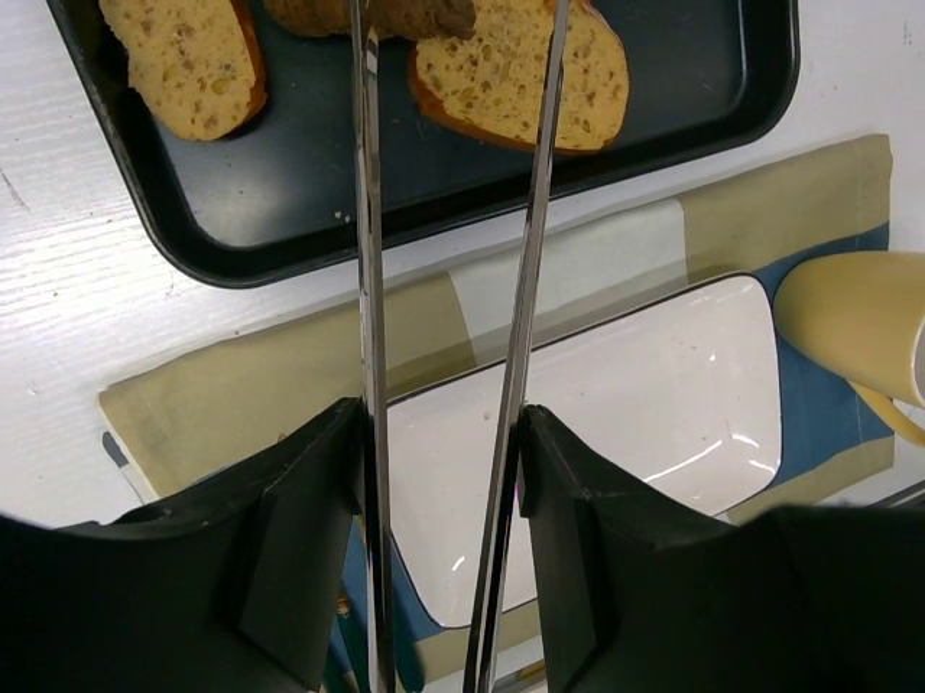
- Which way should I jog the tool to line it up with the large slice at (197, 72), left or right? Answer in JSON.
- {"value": "left"}
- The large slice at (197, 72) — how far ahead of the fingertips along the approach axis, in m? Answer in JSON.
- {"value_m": 0.143}
